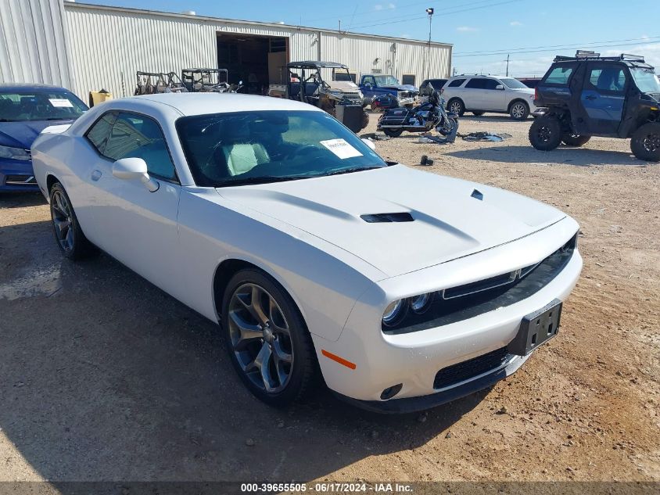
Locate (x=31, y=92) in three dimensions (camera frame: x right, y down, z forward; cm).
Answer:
(-432, -224, 779)

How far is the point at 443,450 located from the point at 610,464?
2.42ft

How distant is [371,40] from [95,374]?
3501cm

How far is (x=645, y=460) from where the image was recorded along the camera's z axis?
245 centimetres

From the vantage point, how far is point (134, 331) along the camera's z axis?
3603mm

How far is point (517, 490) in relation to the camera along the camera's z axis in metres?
2.27

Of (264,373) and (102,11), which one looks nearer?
(264,373)

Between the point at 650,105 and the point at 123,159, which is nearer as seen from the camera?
the point at 123,159

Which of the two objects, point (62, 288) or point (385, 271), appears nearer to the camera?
point (385, 271)

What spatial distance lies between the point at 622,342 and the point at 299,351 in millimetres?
2289

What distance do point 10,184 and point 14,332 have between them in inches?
151

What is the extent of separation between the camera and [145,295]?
4161mm

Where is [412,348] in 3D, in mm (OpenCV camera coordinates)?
(338, 413, 2205)

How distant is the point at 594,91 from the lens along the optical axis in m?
11.2

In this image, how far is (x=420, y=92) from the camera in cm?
1549

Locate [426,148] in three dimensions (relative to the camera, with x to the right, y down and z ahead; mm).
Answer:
(2288, -2333, 12740)

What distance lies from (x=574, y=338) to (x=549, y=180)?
608 cm

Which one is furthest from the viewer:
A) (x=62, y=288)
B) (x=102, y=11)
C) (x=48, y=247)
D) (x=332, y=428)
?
(x=102, y=11)

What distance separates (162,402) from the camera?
9.39 ft

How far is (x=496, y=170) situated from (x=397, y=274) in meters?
8.39

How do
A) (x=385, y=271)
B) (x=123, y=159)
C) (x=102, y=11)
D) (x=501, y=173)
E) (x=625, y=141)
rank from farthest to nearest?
1. (x=102, y=11)
2. (x=625, y=141)
3. (x=501, y=173)
4. (x=123, y=159)
5. (x=385, y=271)

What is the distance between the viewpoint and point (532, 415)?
9.11 feet

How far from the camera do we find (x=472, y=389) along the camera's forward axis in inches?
98.1
